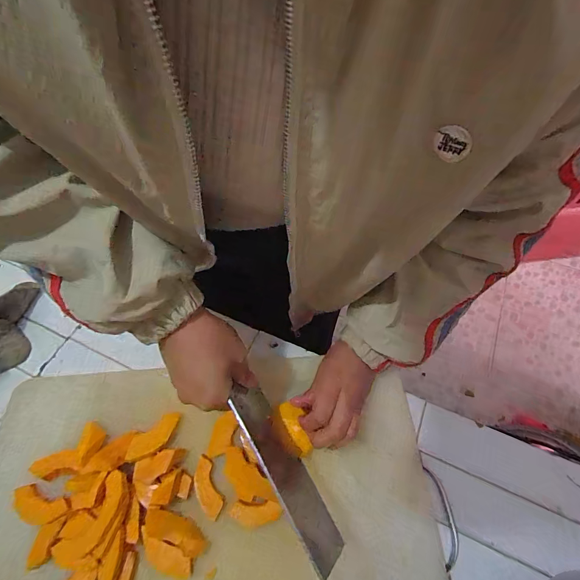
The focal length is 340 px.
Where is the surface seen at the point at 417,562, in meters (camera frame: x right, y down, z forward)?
(0.131, 0.278, 0.359)

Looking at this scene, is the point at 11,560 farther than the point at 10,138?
Yes

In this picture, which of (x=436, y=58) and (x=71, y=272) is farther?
(x=71, y=272)

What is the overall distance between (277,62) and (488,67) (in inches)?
3.92

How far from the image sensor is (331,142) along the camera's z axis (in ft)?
0.62

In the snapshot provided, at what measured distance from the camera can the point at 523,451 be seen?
0.43 metres

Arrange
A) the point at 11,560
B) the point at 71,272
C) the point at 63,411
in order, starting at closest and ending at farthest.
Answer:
the point at 71,272 → the point at 11,560 → the point at 63,411

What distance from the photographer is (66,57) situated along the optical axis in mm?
147

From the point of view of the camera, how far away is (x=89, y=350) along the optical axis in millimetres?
479

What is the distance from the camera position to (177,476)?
14.82 inches

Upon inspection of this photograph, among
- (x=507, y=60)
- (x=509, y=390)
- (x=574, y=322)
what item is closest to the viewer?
(x=507, y=60)

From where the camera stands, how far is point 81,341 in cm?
48.6

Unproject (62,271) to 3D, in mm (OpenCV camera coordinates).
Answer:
(-171, -15, 261)

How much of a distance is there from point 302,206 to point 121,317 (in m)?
0.15

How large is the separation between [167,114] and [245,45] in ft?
0.17

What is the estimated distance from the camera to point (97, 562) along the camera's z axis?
0.34 m

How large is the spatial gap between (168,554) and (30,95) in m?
0.40

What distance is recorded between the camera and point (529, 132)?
16.9 centimetres

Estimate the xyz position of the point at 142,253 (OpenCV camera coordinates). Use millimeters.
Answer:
(-114, -29, 265)

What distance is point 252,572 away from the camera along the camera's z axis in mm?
366

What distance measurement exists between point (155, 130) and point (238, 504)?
0.37 metres

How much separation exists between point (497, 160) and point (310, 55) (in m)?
0.12
